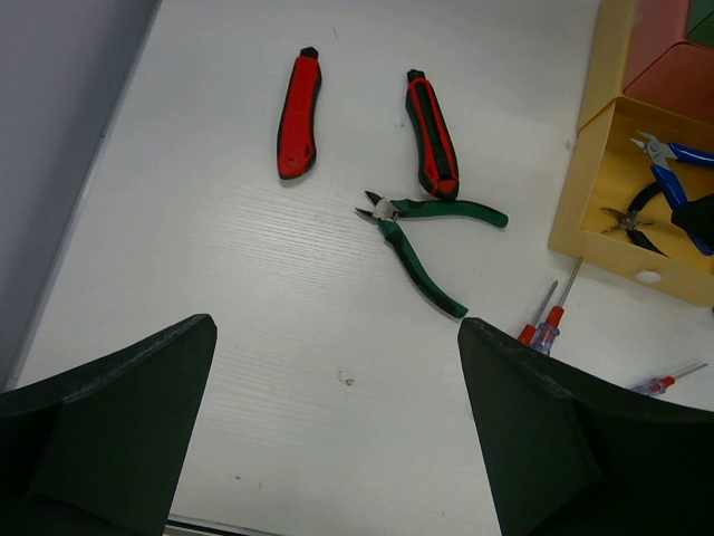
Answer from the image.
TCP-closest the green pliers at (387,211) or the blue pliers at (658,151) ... The green pliers.
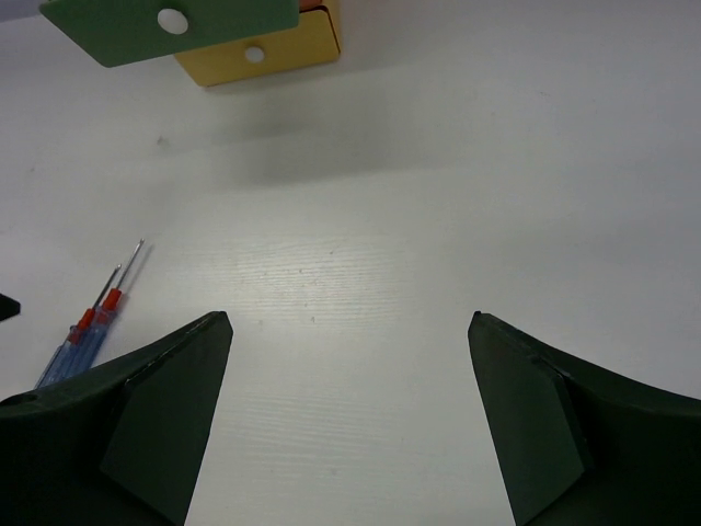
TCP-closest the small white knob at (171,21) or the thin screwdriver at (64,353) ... The small white knob.
